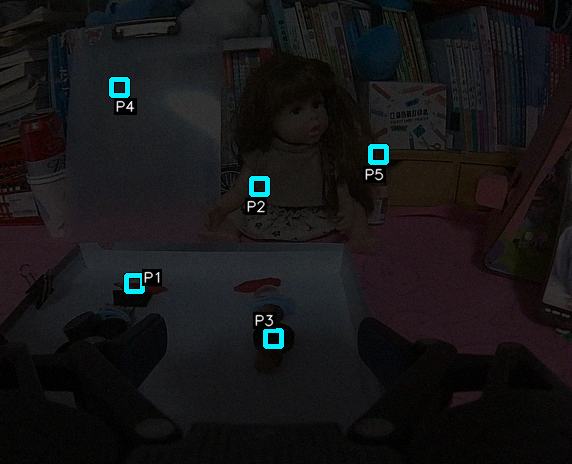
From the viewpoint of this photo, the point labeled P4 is 46.1 cm away.
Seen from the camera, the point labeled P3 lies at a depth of 29.1 cm.
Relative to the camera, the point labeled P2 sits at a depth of 47.8 cm.
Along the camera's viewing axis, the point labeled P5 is 50.7 cm out.
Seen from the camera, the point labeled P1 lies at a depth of 35.3 cm.
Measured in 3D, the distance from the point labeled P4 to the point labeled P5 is 37.4 cm.
